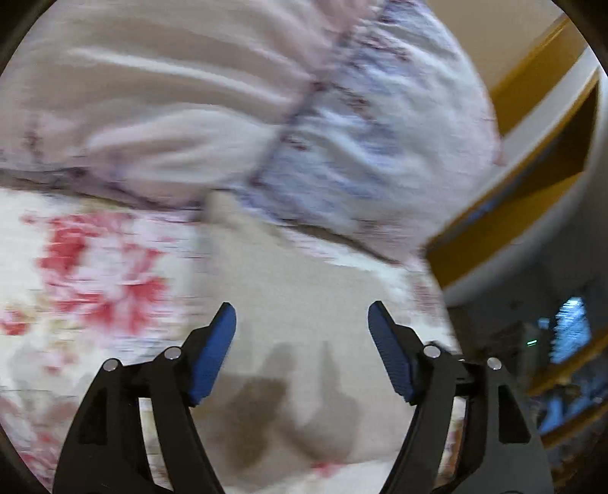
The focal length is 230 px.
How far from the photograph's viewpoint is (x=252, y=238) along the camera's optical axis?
0.253 metres

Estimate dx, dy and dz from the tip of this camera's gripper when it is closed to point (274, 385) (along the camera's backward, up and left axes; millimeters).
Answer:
(-42, -81, 24)

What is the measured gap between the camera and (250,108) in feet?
0.605

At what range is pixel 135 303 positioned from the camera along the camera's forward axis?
13.9cm

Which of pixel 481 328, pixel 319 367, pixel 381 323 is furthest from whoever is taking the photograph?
pixel 481 328

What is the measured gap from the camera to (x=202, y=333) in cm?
8.4

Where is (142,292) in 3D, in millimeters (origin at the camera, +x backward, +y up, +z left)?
(-148, -33, 125)

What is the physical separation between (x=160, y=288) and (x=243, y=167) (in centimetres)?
14.0

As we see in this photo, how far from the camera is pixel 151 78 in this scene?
108 mm

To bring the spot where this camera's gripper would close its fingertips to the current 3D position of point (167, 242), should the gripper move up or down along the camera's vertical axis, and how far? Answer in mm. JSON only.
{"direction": "up", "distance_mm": 41}

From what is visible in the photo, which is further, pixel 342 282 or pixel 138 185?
pixel 342 282

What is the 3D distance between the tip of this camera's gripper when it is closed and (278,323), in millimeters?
94

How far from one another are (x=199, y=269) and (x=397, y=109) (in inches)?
11.08

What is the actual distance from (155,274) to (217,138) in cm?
12.8

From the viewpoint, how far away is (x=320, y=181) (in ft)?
0.913

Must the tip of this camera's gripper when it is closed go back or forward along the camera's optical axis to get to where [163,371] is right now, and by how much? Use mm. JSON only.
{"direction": "back", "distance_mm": 71}

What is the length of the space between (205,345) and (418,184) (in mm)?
338

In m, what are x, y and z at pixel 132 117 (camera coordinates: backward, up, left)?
(-0.124, 0.103, 0.134)

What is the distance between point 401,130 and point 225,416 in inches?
13.71

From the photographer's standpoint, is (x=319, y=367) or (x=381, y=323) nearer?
(x=381, y=323)

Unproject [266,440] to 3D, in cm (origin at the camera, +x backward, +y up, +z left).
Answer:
(-13.7, -15.1, 2.8)

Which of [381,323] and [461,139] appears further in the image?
[461,139]

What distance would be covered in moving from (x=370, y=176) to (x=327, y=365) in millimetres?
233

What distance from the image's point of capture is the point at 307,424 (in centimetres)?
16.4

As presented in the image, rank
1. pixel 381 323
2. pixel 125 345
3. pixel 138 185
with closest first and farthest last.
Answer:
pixel 381 323 < pixel 125 345 < pixel 138 185

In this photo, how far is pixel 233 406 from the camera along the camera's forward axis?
143 millimetres

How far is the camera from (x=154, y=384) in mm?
53
